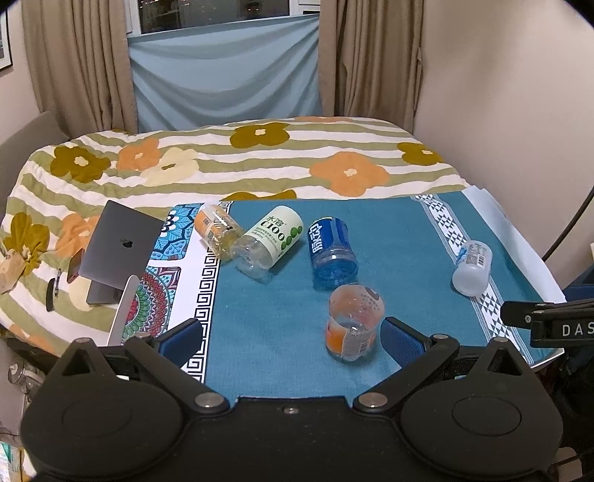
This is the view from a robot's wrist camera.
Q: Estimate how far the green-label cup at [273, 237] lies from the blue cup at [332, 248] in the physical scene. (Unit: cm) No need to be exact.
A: approx. 8 centimeters
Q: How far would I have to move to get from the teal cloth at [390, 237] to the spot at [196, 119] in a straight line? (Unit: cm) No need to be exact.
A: approx. 149 centimeters
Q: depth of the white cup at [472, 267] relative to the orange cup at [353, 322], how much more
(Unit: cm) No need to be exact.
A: approx. 8 centimeters
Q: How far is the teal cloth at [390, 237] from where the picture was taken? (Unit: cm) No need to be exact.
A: approx. 46 centimeters
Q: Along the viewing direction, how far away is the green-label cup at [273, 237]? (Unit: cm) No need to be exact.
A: approx. 39 centimeters
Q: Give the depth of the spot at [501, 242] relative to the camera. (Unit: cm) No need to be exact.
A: approx. 43 centimeters
